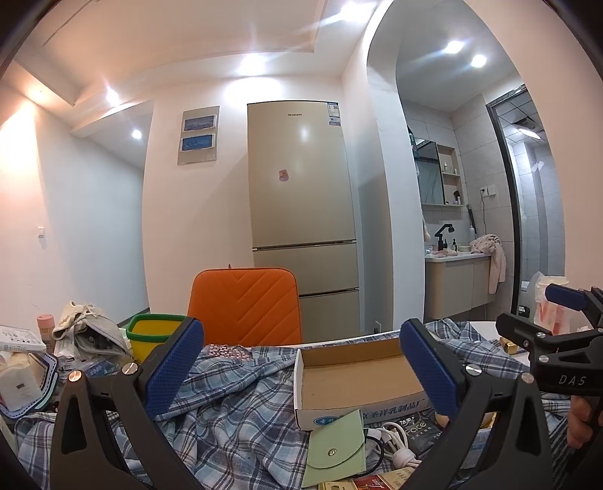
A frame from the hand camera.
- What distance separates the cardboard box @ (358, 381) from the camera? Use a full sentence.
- Relative to the camera, the cardboard box @ (358, 381) sits at a depth of 33.2 cm.
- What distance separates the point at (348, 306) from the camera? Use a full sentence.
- Relative to the camera, the point at (348, 306) sits at a depth of 114.4 cm.
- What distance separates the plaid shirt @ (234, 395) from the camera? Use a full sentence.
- Relative to the camera, the plaid shirt @ (234, 395) sits at a depth of 29.8 cm.
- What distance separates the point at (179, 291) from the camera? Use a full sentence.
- Relative to the camera, the point at (179, 291) sits at a depth of 152.3 cm.
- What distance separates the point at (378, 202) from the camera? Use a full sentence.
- Relative to the camera, the point at (378, 202) sits at a depth of 138.9 cm.
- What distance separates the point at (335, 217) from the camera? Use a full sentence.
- Relative to the camera, the point at (335, 217) sits at a depth of 113.3 cm.
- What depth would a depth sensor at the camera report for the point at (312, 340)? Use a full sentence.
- The photo places the point at (312, 340) at a depth of 112.5 cm.
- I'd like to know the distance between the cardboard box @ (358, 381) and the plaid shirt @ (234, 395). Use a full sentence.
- The vector from the cardboard box @ (358, 381) to the plaid shirt @ (234, 395) has a length of 20.2 cm.
